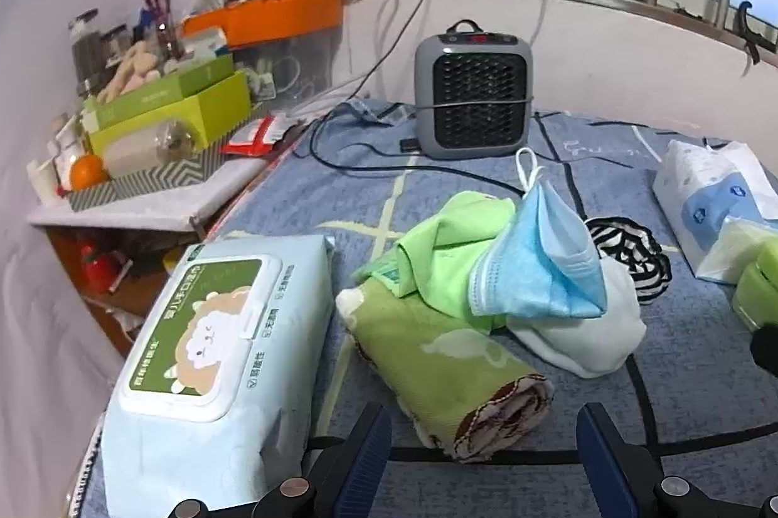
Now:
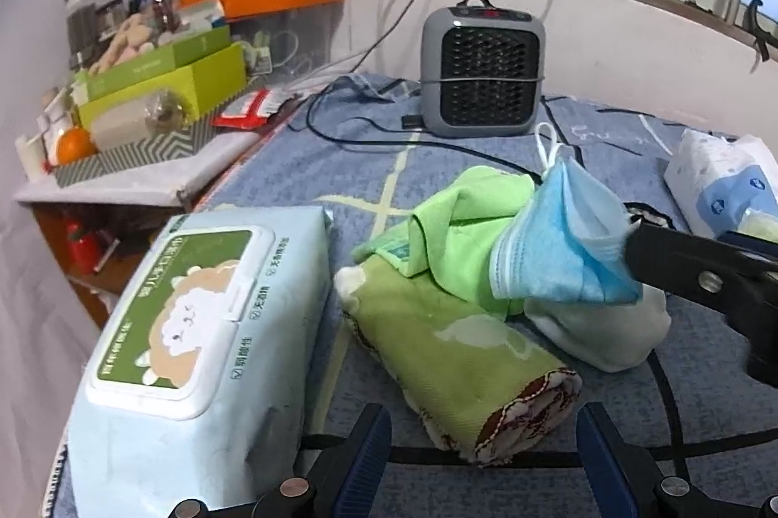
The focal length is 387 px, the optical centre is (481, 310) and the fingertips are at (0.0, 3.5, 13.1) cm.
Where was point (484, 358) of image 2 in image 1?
[464, 367]
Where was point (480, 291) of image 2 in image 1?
[465, 308]
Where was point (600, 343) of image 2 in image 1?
[577, 351]
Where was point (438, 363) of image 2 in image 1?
[423, 372]
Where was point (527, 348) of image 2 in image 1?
[503, 358]
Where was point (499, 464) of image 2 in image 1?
[480, 460]
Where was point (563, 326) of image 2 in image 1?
[544, 337]
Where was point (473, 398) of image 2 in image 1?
[454, 401]
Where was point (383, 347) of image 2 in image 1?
[378, 359]
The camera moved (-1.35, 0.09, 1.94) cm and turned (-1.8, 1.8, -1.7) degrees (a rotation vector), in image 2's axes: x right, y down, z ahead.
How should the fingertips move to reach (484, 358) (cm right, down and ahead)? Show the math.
In image 1: (464, 367)
Lens distortion: small
Without the rotation = (464, 367) rotated by (1.8, -1.8, 1.7) degrees = (450, 354)
Parallax in x = 450 - 484 = -34 px
Pixels from centre = 450 - 481 = -31 px
Depth = (focal length * move right - pixels from centre * move ahead) / parallax = (387 * (-1.35) - (-31) * 1.94) / (-34) = (-522.45 - (-60.14)) / (-34) = -462.31 / (-34) = 13.6 cm
Right of the camera = (x - centre x) * depth / focal length = (484 - 481) * 13.6 / 387 = 0.1 cm
Down from the camera = (y - centre y) * depth / focal length = (358 - 310) * 13.6 / 387 = 1.7 cm
From the fingertips = (right, down, depth) - fingertips = (0.1, 1.7, 13.6) - (0.0, 3.5, 13.1) = (0.1, -1.8, 0.5) cm
Between the fingers? maybe
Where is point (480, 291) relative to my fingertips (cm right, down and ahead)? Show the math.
In image 1: (465, 308)
Lens distortion: small
Without the rotation = (465, 308) rotated by (1.8, -1.8, 1.7) degrees = (453, 295)
Parallax in x = 453 - 480 = -27 px
Pixels from centre = 453 - 481 = -28 px
Depth = (focal length * move right - pixels from centre * move ahead) / parallax = (387 * (-1.35) - (-28) * 1.94) / (-27) = (-522.45 - (-54.32)) / (-27) = -468.13 / (-27) = 17.3 cm
Right of the camera = (x - centre x) * depth / focal length = (480 - 481) * 17.3 / 387 = 0.0 cm
Down from the camera = (y - centre y) * depth / focal length = (291 - 310) * 17.3 / 387 = -0.8 cm
From the fingertips = (right, down, depth) - fingertips = (0.0, -0.8, 17.3) - (0.0, 3.5, 13.1) = (0.0, -4.3, 4.2) cm
Between the fingers? no
